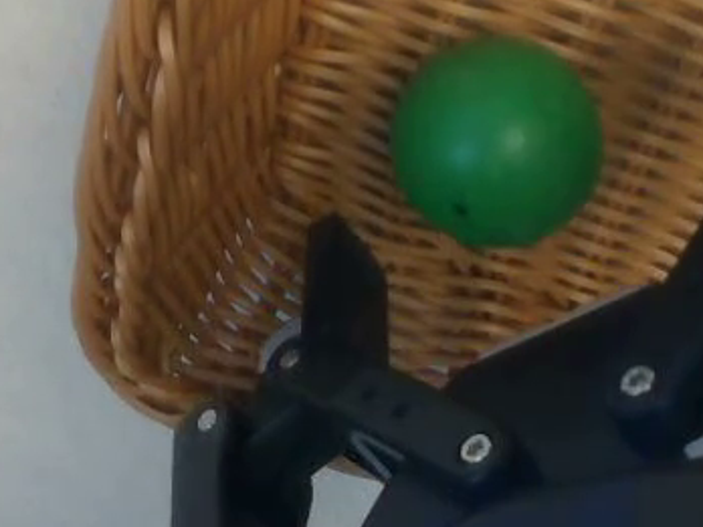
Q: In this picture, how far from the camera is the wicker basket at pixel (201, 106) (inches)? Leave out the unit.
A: 9.6
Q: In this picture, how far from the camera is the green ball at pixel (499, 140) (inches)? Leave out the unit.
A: 9.7
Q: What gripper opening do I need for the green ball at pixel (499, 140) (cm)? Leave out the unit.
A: 4.5
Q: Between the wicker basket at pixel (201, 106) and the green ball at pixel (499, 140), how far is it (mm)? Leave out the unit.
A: 60
